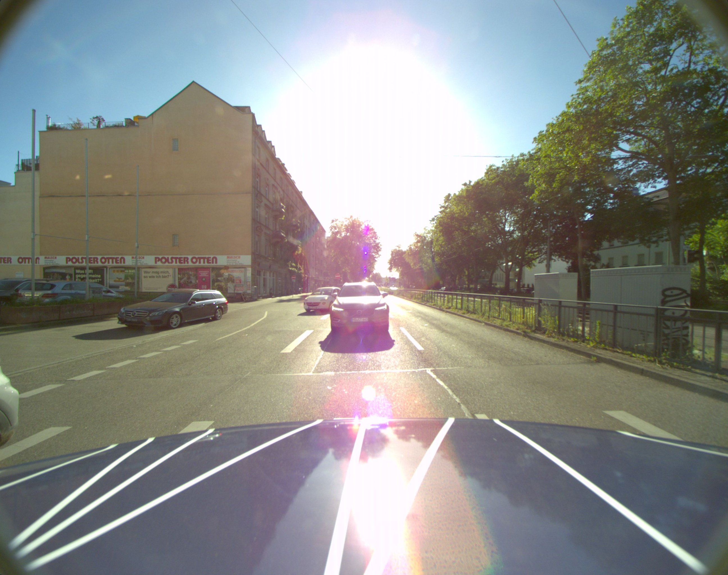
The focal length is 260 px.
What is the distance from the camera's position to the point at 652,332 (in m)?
4.60

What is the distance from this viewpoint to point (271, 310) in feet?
59.2

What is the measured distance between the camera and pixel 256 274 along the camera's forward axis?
27.2 meters

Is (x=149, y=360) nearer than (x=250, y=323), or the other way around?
(x=149, y=360)

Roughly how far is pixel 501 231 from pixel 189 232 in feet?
133

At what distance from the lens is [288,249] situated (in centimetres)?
3912

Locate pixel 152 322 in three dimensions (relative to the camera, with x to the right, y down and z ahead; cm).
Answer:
(-774, 116, 930)

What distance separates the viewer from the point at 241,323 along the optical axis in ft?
40.1

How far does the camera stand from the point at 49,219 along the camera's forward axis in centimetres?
2843

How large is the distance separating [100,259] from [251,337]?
31848mm

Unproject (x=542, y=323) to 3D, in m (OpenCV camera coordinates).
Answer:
(4.99, 0.92, 7.21)

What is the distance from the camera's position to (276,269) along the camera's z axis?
109 feet

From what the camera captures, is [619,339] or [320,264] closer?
[619,339]

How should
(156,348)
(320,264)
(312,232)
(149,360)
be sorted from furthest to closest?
(320,264)
(312,232)
(156,348)
(149,360)

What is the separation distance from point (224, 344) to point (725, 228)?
4636 cm

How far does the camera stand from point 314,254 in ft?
193

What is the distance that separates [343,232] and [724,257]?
63346mm

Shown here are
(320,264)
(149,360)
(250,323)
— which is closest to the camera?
(149,360)

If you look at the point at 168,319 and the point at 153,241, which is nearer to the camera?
the point at 168,319

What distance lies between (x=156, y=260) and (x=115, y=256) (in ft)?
16.4

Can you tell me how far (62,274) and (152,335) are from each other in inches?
1272

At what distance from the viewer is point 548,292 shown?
285 inches

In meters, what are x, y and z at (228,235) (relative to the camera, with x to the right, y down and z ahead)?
(-14.16, -5.68, 26.42)
